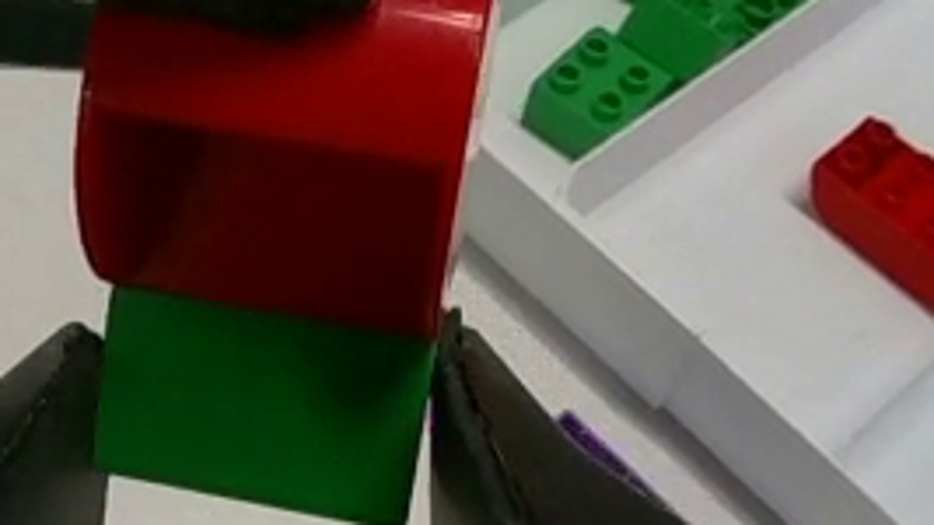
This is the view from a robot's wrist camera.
Question: Interpolating halfway from the green lego @ (260, 407) toward the green brick @ (599, 85), is the new point to the right or left of where you started?
[A] left
[B] right
Answer: B

Question: Packing a shelf left to right in the order shown in the photo, does the green brick @ (599, 85) go in before or after the green lego @ (260, 407)?
[A] before
[B] after
Answer: B

Question: Using a depth slice that isolates whichever of the green brick @ (599, 85) and the green lego @ (260, 407) is nearer, would the slice exclude the green lego @ (260, 407)?
[A] yes
[B] no
Answer: B

Question: If you moved straight from the lens to each object at the same pace, which trip, to the green brick @ (599, 85) or the green lego @ (260, 407), would be slower?
[A] the green lego
[B] the green brick
Answer: B

